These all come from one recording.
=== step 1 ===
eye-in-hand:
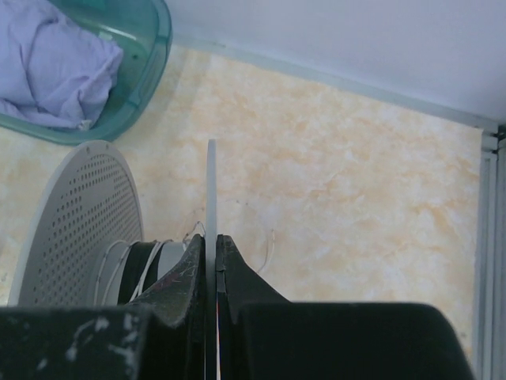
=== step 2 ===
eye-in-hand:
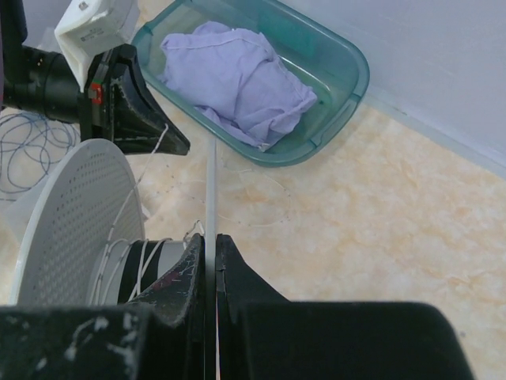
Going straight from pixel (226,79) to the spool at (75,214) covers 41 centimetres.
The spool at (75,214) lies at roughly 15 centimetres from the camera.
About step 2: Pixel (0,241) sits 53 centimetres from the camera.
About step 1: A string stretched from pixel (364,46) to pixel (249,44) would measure 17 centimetres.
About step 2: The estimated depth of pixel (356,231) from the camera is 52 centimetres.
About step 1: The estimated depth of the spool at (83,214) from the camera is 15 centimetres.
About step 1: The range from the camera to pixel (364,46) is 51 centimetres.
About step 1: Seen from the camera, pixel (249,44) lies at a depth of 54 centimetres.
